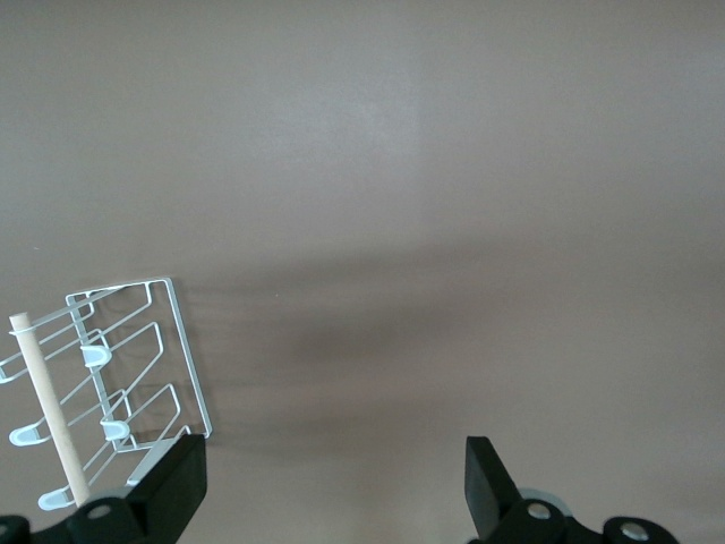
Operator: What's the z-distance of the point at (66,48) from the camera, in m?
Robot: 0.494 metres
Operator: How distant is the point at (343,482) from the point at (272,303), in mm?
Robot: 284 millimetres
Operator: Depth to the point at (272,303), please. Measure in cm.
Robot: 56.6 centimetres
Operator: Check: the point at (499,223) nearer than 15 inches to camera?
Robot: no
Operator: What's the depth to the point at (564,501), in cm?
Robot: 64.5 centimetres
